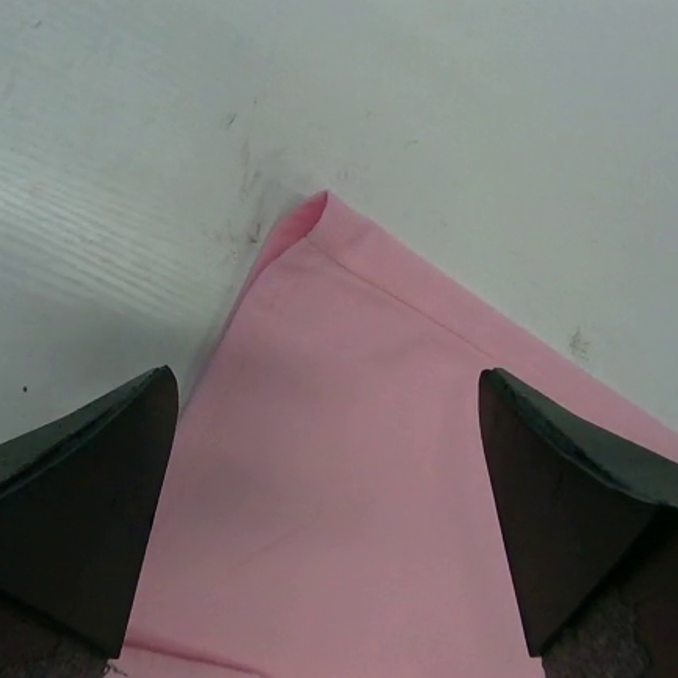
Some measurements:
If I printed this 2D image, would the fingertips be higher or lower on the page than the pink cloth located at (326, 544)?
higher

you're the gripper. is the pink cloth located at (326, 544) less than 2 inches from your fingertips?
no

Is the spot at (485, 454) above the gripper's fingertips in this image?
no

